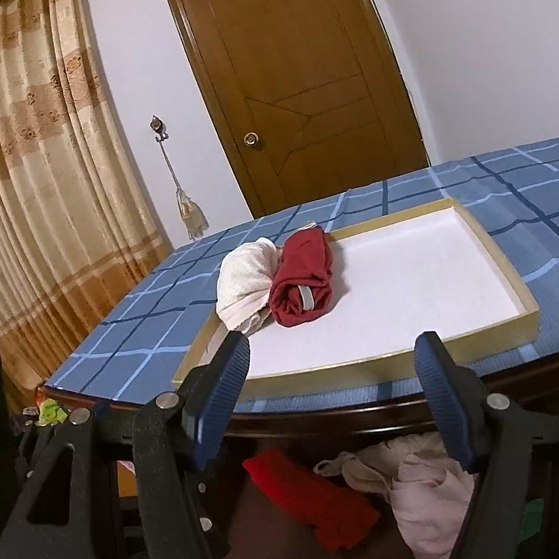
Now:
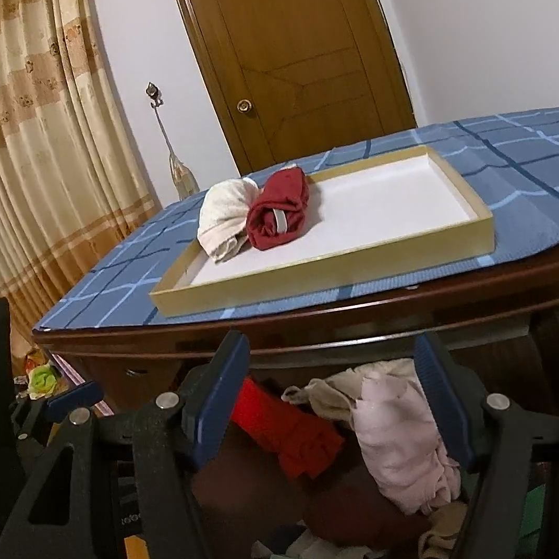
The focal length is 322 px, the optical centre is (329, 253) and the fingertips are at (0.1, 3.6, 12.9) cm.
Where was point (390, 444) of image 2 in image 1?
[427, 520]
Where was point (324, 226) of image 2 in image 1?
[351, 299]
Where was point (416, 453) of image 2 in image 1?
[452, 529]
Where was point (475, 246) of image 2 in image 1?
[518, 337]
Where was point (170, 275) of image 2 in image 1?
[191, 356]
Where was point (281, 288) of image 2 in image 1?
[316, 384]
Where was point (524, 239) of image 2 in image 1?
out of view
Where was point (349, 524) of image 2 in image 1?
out of view
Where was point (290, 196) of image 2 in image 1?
[316, 271]
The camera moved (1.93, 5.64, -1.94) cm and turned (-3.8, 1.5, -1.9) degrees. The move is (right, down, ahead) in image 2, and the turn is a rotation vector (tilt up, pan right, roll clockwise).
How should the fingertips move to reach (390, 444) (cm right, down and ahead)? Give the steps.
Match in image 1: (427, 520)
Lens distortion: too large to triangulate
Depth: about 21.9 cm
Right of the camera: about 4.8 cm
Down from the camera: about 15.1 cm
From the fingertips = (right, down, depth) - fingertips = (4.8, 15.1, 21.9) - (0.1, 3.6, 12.9) = (4.7, 11.5, 9.0) cm
Would the fingertips close on that exact spot? no
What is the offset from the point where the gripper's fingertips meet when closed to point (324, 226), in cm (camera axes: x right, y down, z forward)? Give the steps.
Match in image 1: (351, 299)
Lens distortion: small
Corrected for the turn = (351, 299) rotated by (3.8, -1.5, 1.9) degrees = (341, 278)
Shift in y = 278 - 226 = 52 px
Pixels from centre = 278 - 253 = 25 px
Depth = (focal length * move down - pixels from centre * move ahead) / shift = (322 * 5.64 - 25 * (-1.94)) / 52 = (1816.08 - (-48.5)) / 52 = 1864.58 / 52 = 35.9 cm
Right of the camera = (x - centre x) * depth / focal length = (324 - 329) * 35.9 / 322 = -0.6 cm
Down from the camera = (y - centre y) * depth / focal length = (226 - 253) * 35.9 / 322 = -3.0 cm
From the fingertips = (right, down, depth) - fingertips = (-0.6, -3.0, 35.9) - (0.1, 3.6, 12.9) = (-0.7, -6.6, 23.0) cm
Would the fingertips close on that exact spot? no
